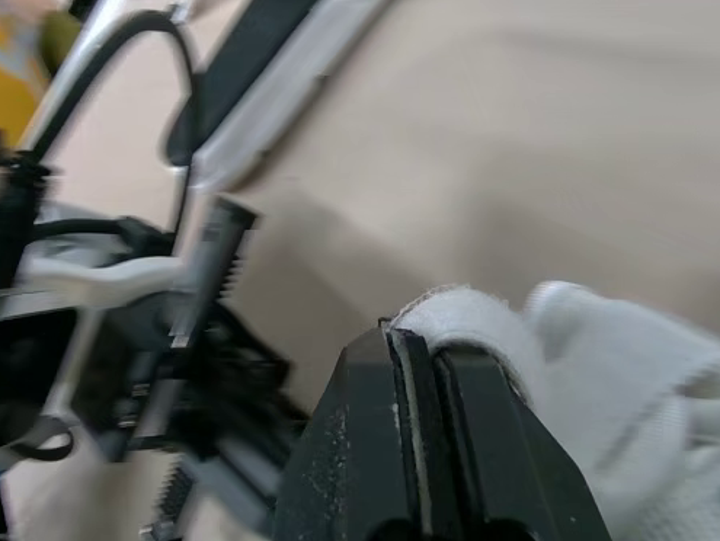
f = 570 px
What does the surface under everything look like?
It's a plain, smooth beige surface, slightly blurred.
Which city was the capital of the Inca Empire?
Cusco was the capital of the Inca Empire.
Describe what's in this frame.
A dark gripper is up against a white cloth over a beige surface, with blurry black and grey mechanical hardware and a curved black cable on the left.
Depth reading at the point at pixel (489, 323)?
About 90 mm.
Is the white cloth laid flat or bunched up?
Bunched up
